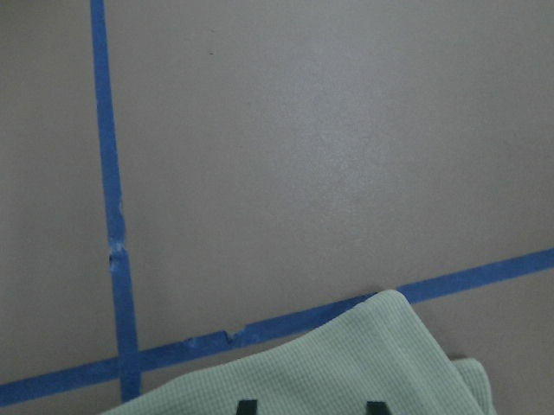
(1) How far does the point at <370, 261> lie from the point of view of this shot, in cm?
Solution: I'd estimate 21.0 centimetres.
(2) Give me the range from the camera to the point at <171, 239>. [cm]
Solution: It's about 21.6 centimetres away.
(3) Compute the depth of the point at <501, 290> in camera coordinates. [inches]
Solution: 8.0 inches.
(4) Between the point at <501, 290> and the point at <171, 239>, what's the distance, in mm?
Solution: They're about 173 millimetres apart.
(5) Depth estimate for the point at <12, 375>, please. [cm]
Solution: Close to 18.9 centimetres.
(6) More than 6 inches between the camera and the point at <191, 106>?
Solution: yep
